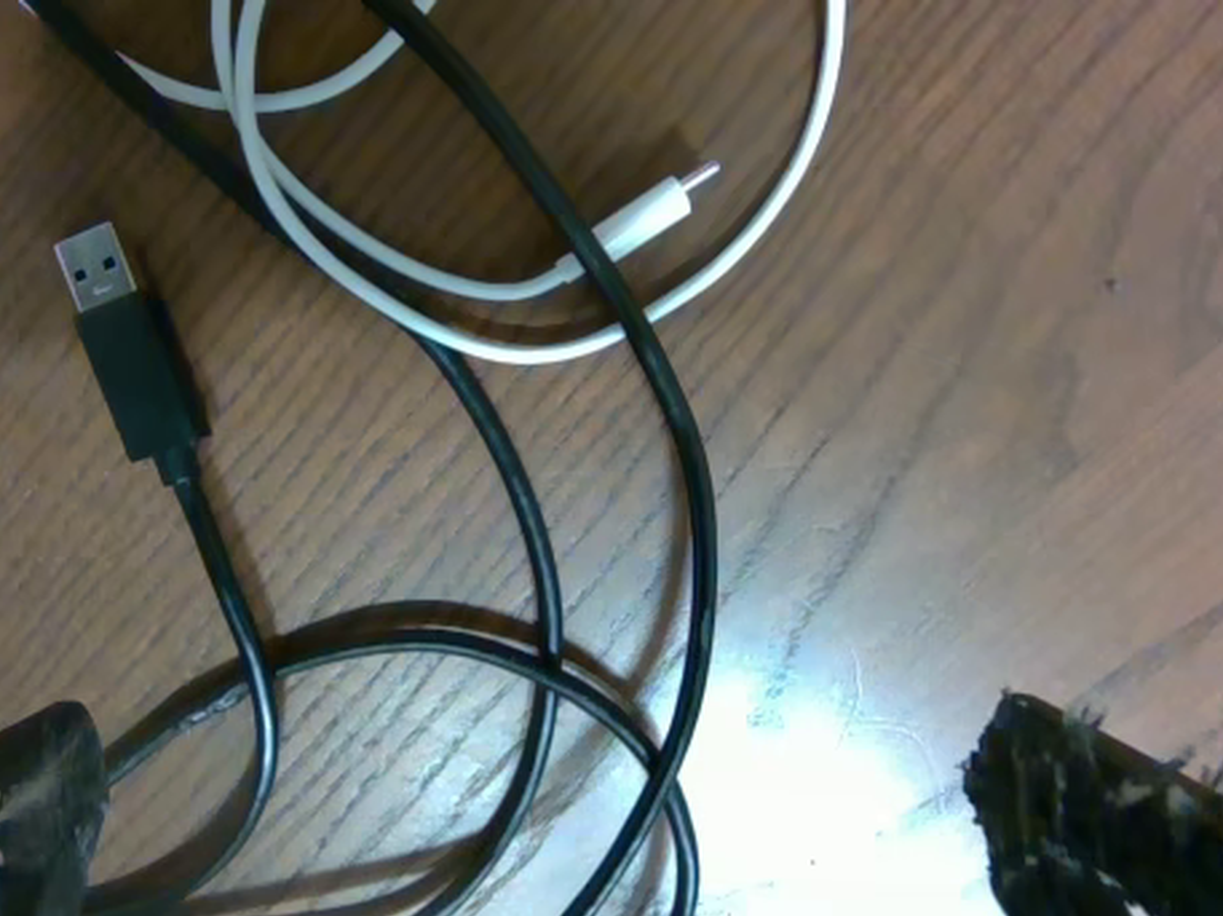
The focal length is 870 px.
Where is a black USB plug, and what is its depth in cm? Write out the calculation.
Location: (143, 373)
Endpoints: (83, 231), (186, 478)
Size in the image = sqrt((186 - 83)**2 + (478 - 231)**2) = 268 px
Actual size ~ 4.5 cm
Distance from the camera = focal length * actual size / size in the image = 870 * 4.5 / 268 = 14.6 cm
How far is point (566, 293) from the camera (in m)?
0.155
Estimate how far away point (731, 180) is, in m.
0.153
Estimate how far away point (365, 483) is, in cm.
16.1
